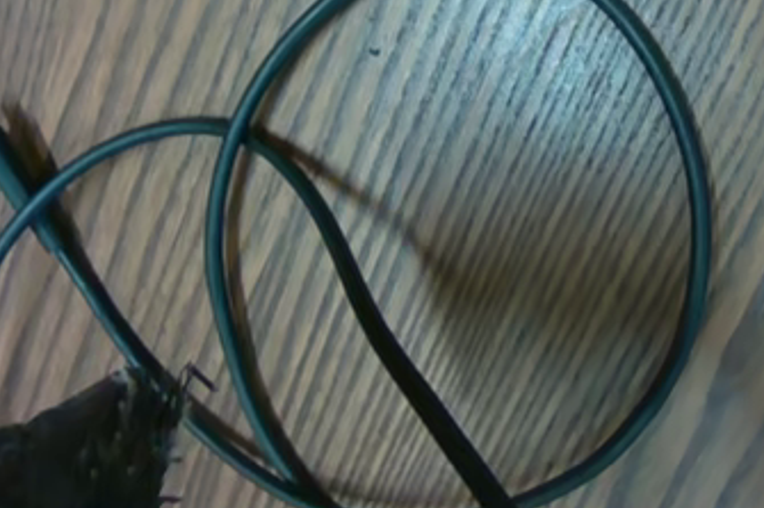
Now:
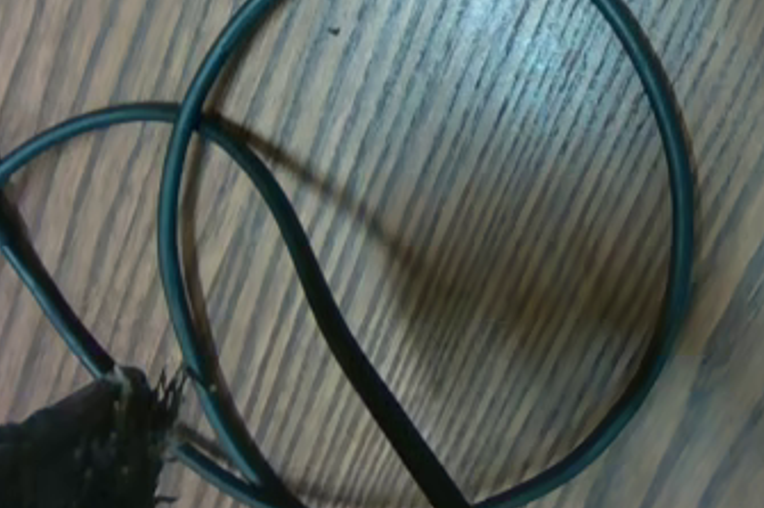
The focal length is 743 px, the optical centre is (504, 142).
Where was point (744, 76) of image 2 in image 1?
[759, 97]
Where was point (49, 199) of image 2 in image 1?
[101, 207]
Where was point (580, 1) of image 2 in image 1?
[605, 26]
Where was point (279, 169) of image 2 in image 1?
[320, 181]
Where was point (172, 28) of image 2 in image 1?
[222, 48]
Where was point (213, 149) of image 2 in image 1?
[258, 161]
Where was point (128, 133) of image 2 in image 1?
[179, 146]
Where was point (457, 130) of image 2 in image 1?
[488, 146]
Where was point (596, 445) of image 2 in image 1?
[617, 445]
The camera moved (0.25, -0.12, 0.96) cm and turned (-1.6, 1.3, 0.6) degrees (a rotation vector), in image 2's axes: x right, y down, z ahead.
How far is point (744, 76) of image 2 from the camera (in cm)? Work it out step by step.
Same point in image 1: (759, 97)
Lens distortion: small
With the camera's turn undone = (759, 97) rotated by (1.6, -1.3, -0.6) degrees = (740, 74)
Disparity in x = 740 - 744 = -4 px, too small to triangulate
Estimated depth: about 13.2 cm
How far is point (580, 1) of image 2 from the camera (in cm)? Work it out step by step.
Same point in image 1: (605, 26)
Lens distortion: small
With the camera's turn undone = (605, 26) rotated by (1.6, -1.3, -0.6) degrees = (587, 4)
Disparity in x = 587 - 580 = 7 px, too small to triangulate
Estimated depth: about 13.7 cm
